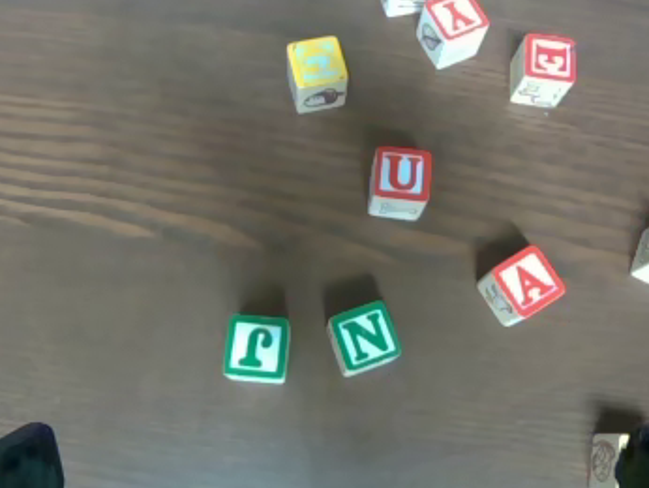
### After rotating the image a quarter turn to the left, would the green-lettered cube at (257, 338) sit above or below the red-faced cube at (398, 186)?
Below

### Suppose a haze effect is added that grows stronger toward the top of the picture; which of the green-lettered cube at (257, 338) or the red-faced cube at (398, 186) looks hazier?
The red-faced cube

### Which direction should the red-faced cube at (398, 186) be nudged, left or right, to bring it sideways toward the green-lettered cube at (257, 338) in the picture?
Left

